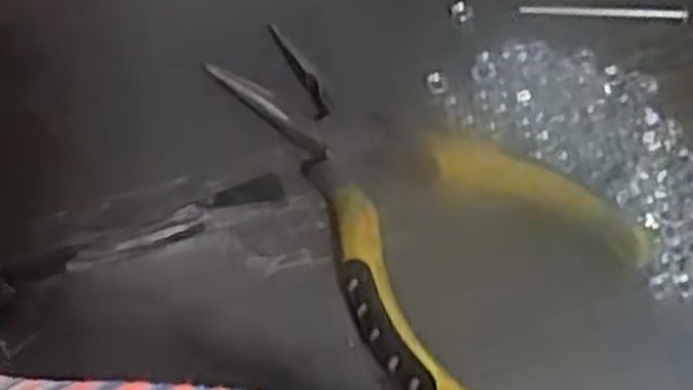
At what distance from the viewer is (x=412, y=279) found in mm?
310

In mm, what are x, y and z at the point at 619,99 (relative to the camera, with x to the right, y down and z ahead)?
(95, -33, 340)

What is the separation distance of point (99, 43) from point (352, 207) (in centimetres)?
12.1

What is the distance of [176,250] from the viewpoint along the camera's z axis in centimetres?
30.9

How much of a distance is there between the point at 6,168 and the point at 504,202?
163mm

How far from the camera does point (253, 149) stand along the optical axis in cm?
33.2

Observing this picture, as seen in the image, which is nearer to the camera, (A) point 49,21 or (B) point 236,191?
(B) point 236,191

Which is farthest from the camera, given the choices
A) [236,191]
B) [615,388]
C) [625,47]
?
[625,47]

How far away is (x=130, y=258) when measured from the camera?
307 mm

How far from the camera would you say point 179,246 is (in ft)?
1.015

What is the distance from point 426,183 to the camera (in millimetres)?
312

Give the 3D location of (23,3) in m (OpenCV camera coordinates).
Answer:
(-0.122, -0.072, 0.364)

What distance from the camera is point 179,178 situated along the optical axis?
1.068 ft

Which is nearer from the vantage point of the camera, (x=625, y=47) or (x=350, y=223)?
(x=350, y=223)

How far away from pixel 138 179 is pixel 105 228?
2.1 centimetres

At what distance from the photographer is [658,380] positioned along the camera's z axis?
11.58 inches

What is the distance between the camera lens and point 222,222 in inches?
12.42

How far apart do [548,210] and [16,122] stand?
17.9cm

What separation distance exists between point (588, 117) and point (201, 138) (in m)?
0.134

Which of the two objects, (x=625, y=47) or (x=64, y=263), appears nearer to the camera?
(x=64, y=263)

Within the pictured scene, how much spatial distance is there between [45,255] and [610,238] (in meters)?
0.178

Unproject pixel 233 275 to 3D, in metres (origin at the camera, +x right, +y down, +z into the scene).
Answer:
(-0.036, 0.025, 0.307)

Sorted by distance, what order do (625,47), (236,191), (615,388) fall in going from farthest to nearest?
(625,47), (236,191), (615,388)
